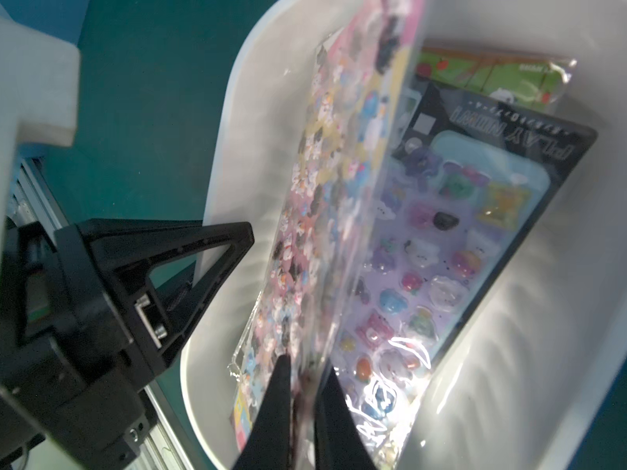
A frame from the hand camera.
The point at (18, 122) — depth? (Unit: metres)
Close to 0.066m.
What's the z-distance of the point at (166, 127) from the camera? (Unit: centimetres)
I'd say 23.9cm.
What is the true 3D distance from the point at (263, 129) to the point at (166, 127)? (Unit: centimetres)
15.4cm
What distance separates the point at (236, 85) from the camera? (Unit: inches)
The depth is 4.8in.
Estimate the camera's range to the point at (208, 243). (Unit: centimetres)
The point at (208, 243) sits about 13.1cm away.
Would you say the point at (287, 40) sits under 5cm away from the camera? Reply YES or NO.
NO
